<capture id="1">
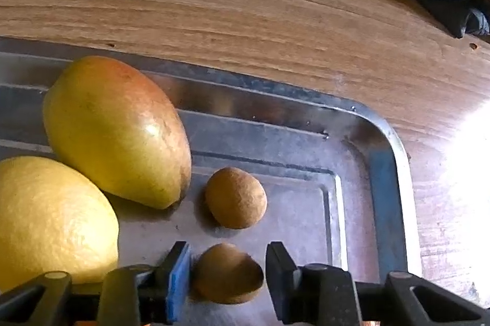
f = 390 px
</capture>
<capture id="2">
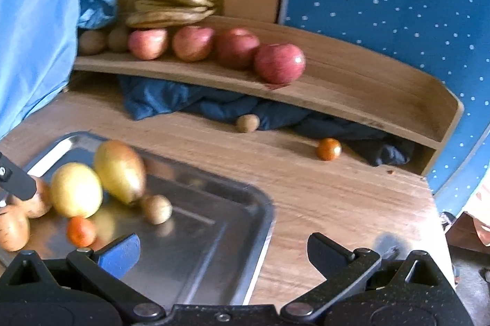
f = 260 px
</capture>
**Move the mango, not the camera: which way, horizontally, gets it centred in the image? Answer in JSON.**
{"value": "right"}

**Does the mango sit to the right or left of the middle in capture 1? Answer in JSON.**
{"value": "left"}

